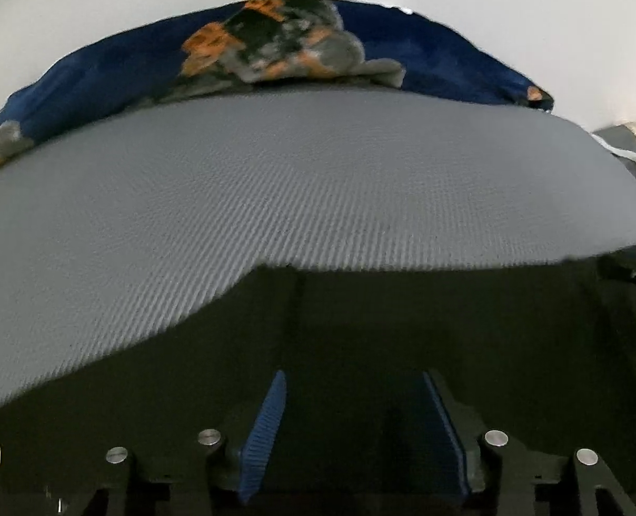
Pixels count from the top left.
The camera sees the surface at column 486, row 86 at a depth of 41.6 centimeters.
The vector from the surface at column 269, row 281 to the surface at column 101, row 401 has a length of 11.7 centimeters.
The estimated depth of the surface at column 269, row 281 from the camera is 18.0 centimeters.
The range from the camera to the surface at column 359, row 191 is 25.0 centimeters.
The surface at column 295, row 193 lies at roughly 24.4 centimeters from the camera.
